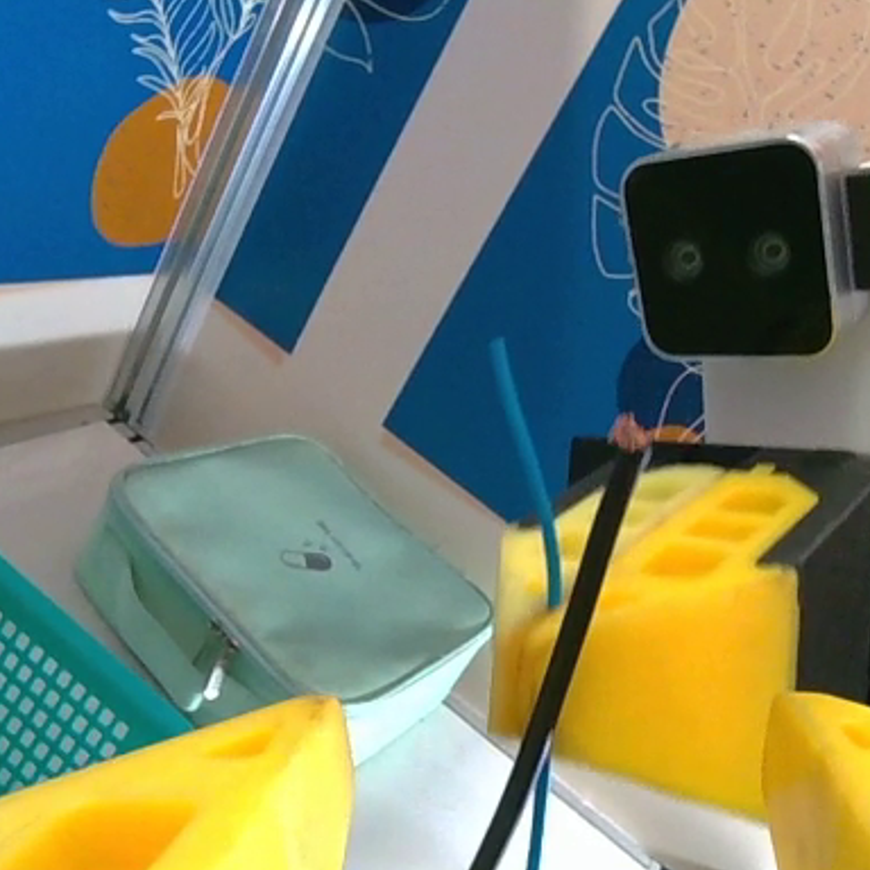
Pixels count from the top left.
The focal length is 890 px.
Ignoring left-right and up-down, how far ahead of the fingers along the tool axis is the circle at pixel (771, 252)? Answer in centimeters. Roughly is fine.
9 cm from the fingertips.
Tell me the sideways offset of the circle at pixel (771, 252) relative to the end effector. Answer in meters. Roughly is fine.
Close to 0.04 m right.
